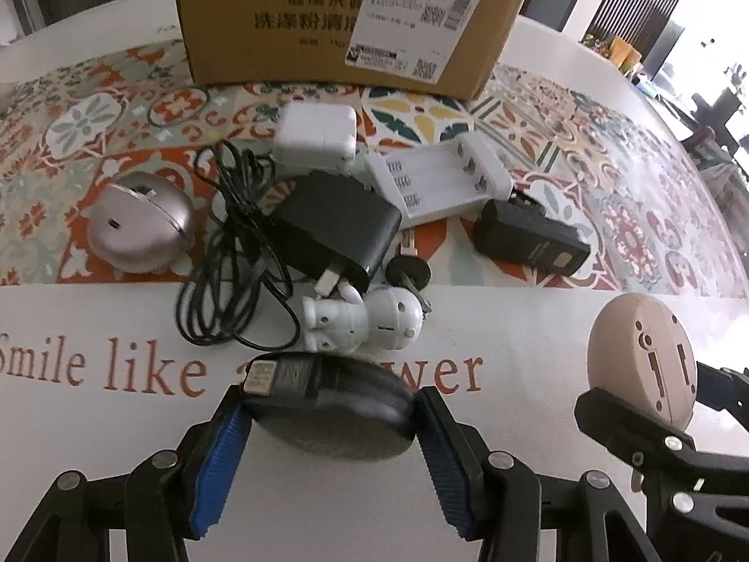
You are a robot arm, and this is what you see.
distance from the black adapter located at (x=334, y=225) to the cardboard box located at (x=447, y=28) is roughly 17.9 cm
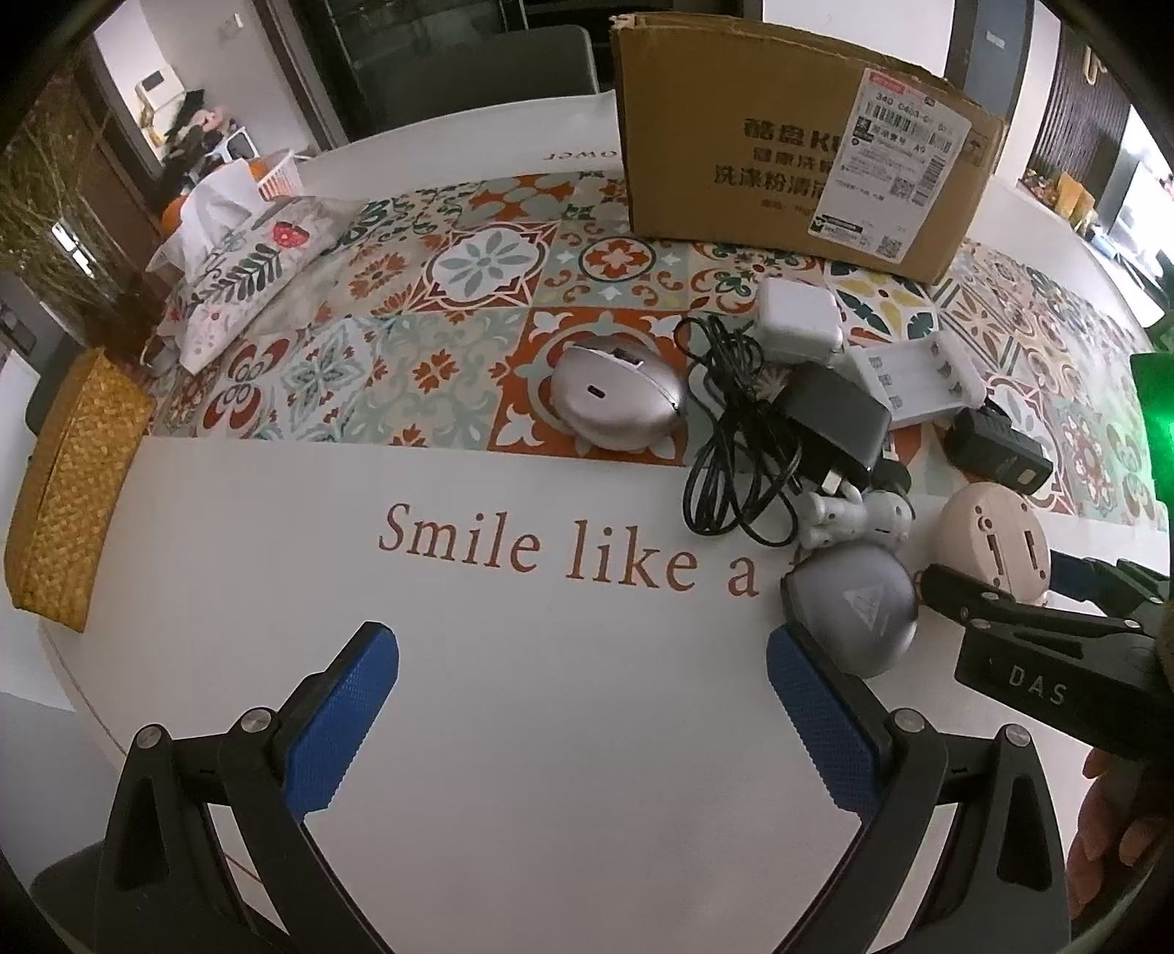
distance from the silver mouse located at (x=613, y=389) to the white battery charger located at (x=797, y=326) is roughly 9.9 cm
